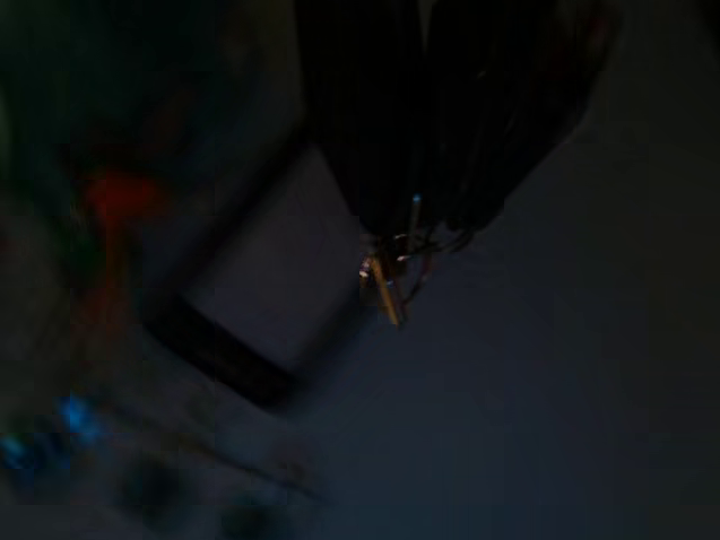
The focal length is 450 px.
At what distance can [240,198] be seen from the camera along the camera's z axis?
0.652 ft

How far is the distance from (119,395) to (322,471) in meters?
0.102

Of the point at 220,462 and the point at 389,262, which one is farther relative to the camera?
the point at 220,462

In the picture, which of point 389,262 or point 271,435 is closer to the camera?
point 389,262

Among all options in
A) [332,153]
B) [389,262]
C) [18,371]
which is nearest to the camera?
[332,153]

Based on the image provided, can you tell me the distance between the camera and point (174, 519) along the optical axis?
19.4cm

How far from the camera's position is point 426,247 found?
113 millimetres

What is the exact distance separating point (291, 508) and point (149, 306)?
0.118 metres

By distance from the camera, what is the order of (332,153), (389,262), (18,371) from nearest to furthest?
(332,153) → (389,262) → (18,371)

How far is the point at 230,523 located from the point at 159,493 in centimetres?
3.5

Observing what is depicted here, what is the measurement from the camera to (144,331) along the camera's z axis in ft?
0.609

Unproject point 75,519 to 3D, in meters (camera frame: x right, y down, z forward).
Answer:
(-0.113, 0.099, 0.179)

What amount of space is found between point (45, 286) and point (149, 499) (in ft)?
0.321

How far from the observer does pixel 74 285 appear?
0.174 metres

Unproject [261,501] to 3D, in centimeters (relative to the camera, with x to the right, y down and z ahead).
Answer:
(-4.6, 10.8, 21.0)

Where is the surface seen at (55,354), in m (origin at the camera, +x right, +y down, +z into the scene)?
(-0.117, 0.033, 0.174)

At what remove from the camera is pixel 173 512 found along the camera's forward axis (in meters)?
0.194

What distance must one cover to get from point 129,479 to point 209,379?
0.167 ft

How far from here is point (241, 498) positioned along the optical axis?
0.676 ft

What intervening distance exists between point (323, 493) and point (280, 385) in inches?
2.47

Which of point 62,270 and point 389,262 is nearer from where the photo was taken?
point 389,262

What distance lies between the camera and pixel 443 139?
74 mm

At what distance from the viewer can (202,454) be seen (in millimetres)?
199
